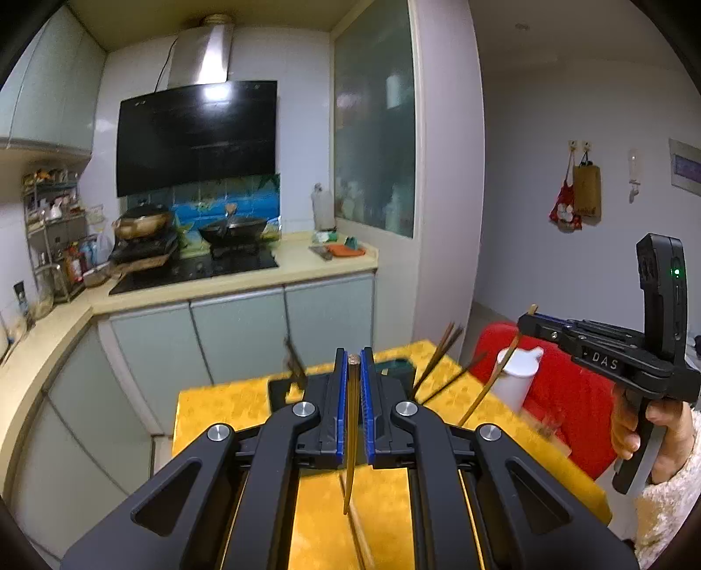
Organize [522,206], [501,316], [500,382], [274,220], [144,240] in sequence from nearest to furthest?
[500,382]
[144,240]
[274,220]
[522,206]
[501,316]

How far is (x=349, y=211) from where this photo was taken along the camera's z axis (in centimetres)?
133.0

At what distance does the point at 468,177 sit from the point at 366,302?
661 millimetres

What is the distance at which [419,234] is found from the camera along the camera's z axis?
839 millimetres

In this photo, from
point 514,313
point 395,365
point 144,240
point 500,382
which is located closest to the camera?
point 395,365

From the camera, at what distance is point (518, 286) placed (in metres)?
1.878

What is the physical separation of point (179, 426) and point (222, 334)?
0.557 meters

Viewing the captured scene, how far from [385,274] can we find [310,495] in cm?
86.1

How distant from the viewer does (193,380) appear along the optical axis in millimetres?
941

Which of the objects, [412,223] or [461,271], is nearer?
[412,223]

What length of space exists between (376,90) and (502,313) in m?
1.979

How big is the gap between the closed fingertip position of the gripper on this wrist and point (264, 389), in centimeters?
49.3

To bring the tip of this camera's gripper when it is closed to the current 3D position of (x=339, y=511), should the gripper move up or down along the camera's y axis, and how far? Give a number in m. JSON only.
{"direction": "down", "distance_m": 0.284}

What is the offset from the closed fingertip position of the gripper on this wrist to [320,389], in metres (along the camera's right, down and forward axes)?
(-0.011, 0.002, -0.034)

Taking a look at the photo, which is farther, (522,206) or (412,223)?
(522,206)

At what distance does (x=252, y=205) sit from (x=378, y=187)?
2.340 ft

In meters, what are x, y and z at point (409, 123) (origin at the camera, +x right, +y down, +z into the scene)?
(0.197, -0.554, 0.756)

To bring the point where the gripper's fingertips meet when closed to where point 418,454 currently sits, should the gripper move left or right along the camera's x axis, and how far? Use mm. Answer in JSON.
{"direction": "right", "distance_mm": 19}

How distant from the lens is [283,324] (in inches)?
40.82

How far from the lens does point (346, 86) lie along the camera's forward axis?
111.2cm

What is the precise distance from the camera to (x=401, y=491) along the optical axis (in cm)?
32.4

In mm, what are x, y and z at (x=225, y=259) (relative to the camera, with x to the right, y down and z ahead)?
(-555, -139, 1110)

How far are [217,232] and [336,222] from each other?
70.4 centimetres

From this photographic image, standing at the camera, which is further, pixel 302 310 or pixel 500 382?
pixel 302 310

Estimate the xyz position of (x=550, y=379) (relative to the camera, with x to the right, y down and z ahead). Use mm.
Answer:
(678, 299, 691)

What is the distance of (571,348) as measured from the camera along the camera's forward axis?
141 mm

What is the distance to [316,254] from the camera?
47.17 inches
